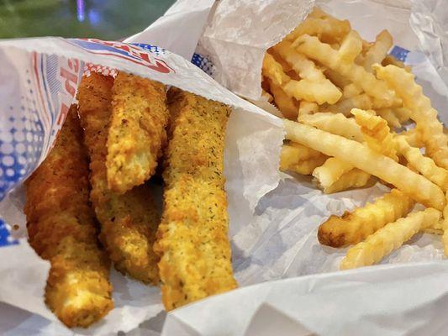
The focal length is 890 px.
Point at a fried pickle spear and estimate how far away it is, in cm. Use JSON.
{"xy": [68, 231], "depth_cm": 36.0}
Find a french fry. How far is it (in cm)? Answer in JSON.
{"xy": [367, 163], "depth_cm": 42.6}
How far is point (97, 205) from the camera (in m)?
0.368
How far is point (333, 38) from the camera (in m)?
0.477
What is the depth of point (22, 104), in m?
0.382
